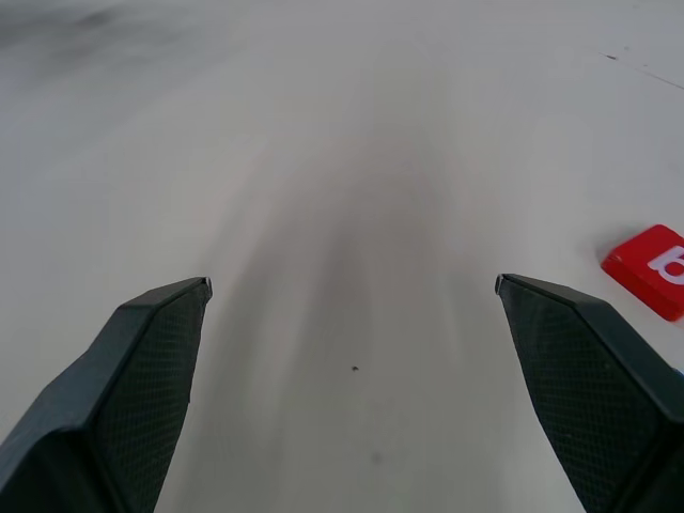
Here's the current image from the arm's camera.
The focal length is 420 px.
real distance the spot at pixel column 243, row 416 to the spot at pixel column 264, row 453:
13 millimetres
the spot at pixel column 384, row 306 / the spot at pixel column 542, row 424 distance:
77 millimetres
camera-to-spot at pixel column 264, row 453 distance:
119 millimetres
